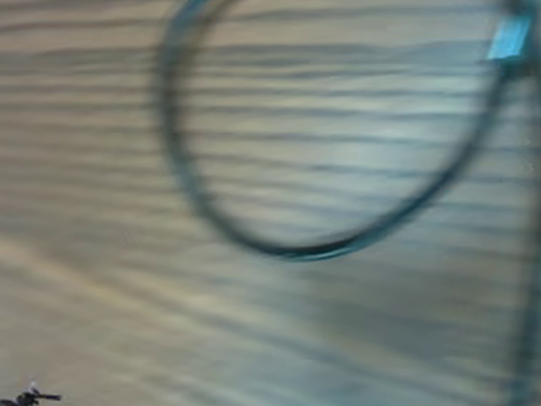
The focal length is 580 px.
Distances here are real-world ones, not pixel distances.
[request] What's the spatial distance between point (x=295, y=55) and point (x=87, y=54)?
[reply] About 0.084 metres apart.
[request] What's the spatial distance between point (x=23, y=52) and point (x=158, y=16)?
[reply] About 0.062 metres apart.
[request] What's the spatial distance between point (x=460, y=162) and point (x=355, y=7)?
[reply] About 0.063 metres apart.
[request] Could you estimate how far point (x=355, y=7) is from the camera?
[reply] 0.195 metres.
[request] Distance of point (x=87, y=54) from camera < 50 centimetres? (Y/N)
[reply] Y
